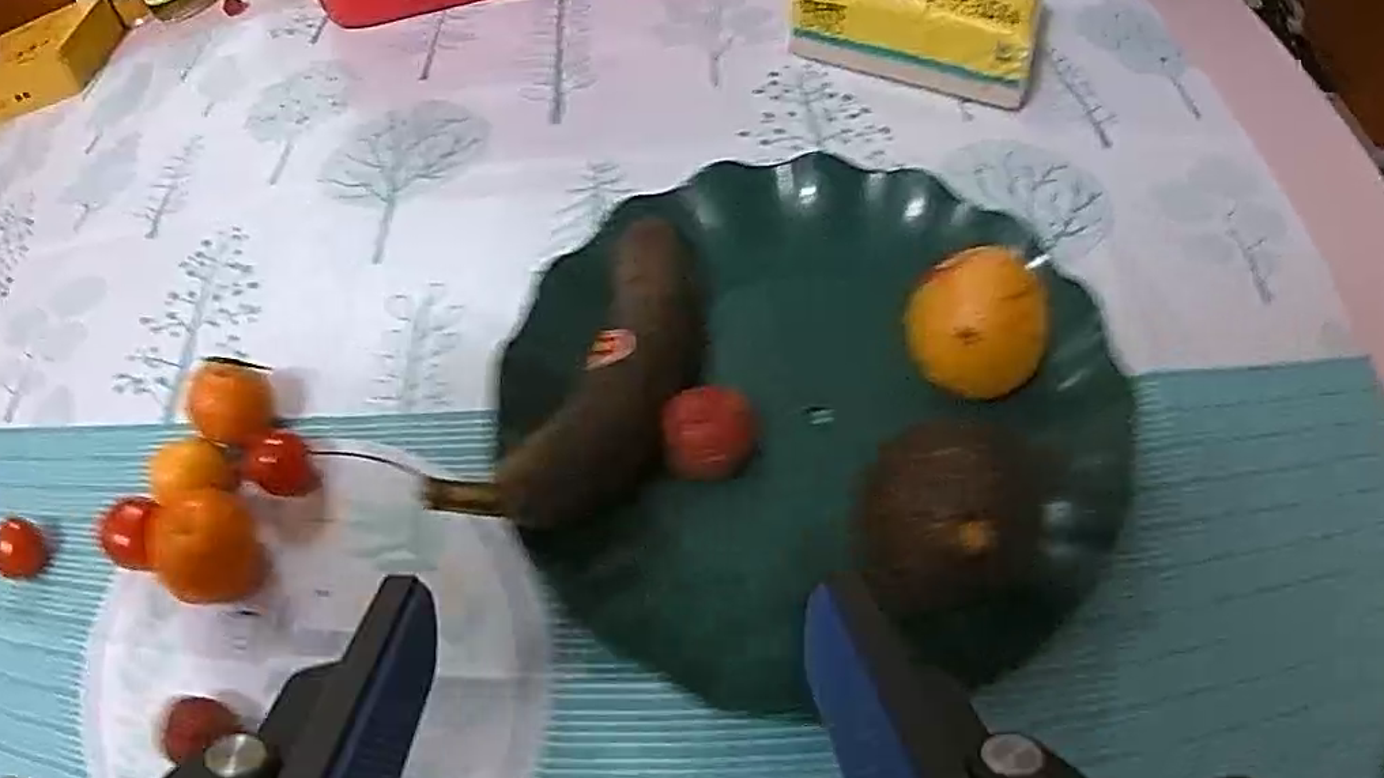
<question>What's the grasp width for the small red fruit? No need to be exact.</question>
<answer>3 centimetres</answer>
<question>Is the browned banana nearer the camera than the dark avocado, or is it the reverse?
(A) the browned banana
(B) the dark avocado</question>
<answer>(B)</answer>
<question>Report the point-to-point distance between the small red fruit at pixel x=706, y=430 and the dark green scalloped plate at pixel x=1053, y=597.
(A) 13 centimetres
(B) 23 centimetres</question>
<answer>(A)</answer>
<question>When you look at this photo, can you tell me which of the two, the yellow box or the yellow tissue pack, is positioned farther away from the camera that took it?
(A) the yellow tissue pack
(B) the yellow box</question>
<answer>(B)</answer>
